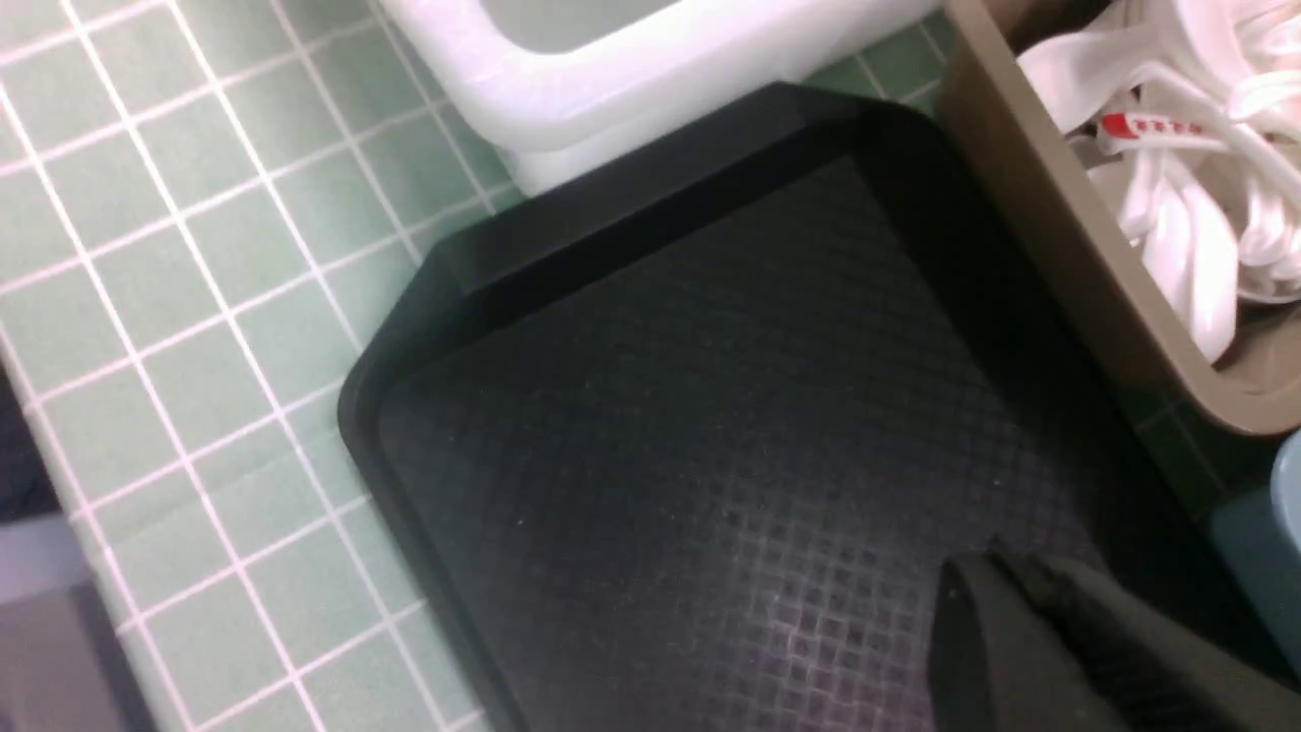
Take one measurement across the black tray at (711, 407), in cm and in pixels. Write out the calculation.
Real size ≈ 30.6 cm
Edges: (456, 658), (1082, 345)
Size in the image = √((1082 − 456)² + (658 − 345)²) = 700 px
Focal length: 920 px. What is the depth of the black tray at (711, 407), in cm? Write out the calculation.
Depth = focal length × real size ÷ size in the image = 920 × 30.6 ÷ 700 = 40.2 cm
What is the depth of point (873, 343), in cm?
42.5
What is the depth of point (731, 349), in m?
0.415
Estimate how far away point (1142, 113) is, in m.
0.402
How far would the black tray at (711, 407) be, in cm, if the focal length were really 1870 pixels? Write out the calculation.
Depth = focal length × real size ÷ size in the image = 1870 × 30.6 ÷ 700 = 81.7 cm
